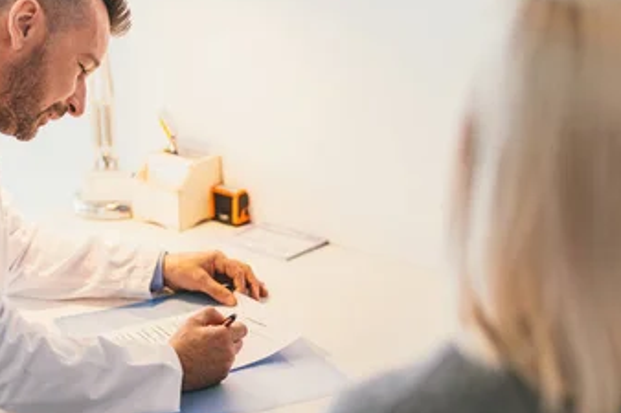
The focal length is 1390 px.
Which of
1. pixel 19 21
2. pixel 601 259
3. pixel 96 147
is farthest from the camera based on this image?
pixel 96 147

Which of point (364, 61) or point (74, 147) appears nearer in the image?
point (364, 61)

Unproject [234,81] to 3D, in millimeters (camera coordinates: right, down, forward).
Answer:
(-137, -224, 2479)

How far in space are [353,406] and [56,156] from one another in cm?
194

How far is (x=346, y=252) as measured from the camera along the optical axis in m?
2.38

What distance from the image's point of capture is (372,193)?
234 centimetres

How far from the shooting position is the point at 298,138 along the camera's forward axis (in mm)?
2417

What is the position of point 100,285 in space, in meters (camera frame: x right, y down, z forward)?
(-0.32, 0.12, 2.14)

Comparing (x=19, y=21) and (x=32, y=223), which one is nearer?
(x=19, y=21)

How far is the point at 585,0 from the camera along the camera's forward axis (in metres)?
1.02

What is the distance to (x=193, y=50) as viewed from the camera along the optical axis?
8.27 ft

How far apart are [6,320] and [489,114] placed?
2.85 feet

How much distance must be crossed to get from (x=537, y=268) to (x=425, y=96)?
1.23 m

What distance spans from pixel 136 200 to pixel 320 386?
0.79m

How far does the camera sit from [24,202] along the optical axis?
297cm

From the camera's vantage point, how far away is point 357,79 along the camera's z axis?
231 centimetres

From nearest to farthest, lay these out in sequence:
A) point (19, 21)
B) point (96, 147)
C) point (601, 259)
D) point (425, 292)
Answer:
point (601, 259) → point (19, 21) → point (425, 292) → point (96, 147)

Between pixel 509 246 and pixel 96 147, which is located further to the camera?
pixel 96 147

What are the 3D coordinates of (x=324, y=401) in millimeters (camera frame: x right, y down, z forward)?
(18, 254, 1808)

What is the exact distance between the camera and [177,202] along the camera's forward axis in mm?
2450

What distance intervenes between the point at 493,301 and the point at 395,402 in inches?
4.1

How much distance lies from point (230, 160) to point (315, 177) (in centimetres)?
20

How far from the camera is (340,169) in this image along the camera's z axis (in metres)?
2.38
